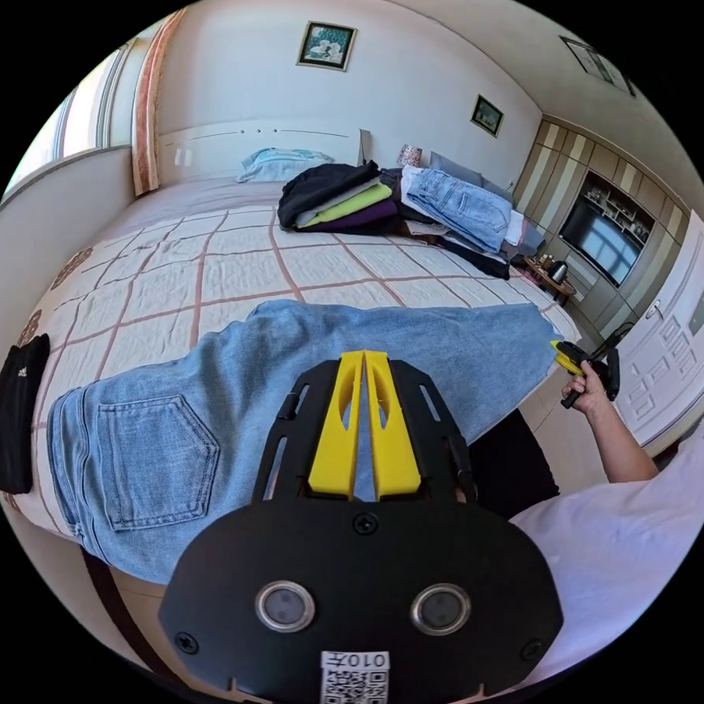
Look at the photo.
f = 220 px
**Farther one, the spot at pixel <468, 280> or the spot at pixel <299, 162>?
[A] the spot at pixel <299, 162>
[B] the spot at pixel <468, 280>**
[A]

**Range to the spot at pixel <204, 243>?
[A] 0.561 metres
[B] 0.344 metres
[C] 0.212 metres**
[A]

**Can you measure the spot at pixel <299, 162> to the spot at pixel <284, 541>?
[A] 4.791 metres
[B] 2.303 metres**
[B]

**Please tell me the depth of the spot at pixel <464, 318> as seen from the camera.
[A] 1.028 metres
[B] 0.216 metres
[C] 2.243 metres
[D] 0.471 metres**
[D]

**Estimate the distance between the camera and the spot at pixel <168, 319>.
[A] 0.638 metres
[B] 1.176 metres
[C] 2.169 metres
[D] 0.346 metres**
[D]

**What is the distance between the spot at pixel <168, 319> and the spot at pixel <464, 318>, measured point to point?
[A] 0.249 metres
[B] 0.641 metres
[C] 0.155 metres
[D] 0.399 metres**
[B]

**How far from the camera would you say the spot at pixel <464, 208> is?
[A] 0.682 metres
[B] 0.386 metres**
[A]

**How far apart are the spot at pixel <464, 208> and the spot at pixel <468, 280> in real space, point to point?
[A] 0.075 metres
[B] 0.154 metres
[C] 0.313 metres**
[C]

